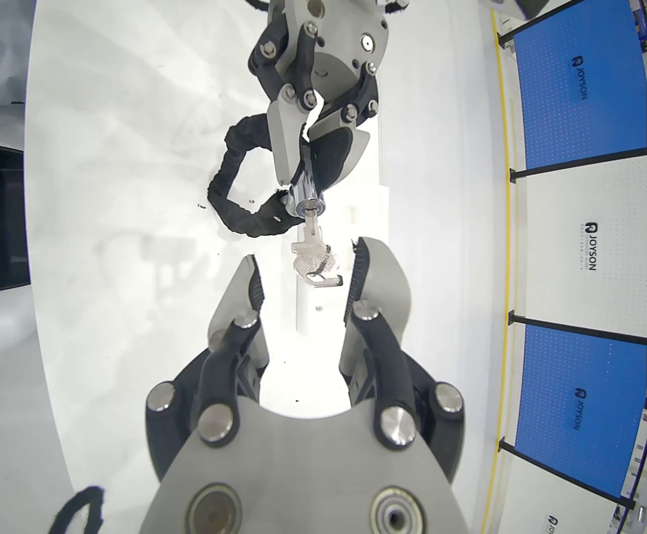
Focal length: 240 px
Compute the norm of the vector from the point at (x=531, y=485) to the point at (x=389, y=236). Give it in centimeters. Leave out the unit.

330.7

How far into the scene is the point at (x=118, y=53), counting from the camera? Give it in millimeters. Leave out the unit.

312

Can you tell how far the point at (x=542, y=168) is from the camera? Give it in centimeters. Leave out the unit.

212.3

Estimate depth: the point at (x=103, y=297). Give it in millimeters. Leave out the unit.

320

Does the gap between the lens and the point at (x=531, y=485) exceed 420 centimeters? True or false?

false

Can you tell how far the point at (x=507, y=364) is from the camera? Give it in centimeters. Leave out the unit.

247.7

